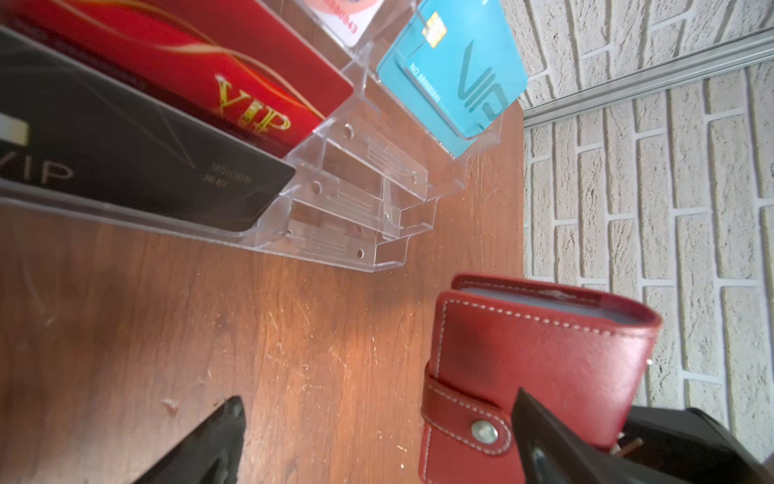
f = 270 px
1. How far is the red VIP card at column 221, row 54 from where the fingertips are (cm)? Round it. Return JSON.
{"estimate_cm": 12}
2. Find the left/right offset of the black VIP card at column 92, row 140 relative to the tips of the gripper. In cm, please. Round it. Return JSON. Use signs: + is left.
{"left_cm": 8}
